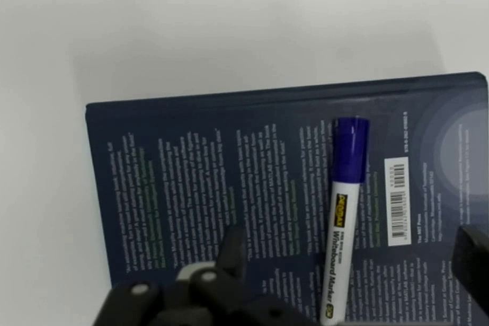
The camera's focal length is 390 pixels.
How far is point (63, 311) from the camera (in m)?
0.281
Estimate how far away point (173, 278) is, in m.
0.237
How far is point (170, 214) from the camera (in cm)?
23.2
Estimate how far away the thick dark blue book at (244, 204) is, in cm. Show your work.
Real span ≈ 23.4 cm
Endpoints: (100, 206), (488, 202)
Span in pixels = √((488 - 100)² + (206 - 202)²) = 388 px
Distance from the camera = focal length × real span / span in pixels = 390 × 23.4 / 388 = 23.5 cm
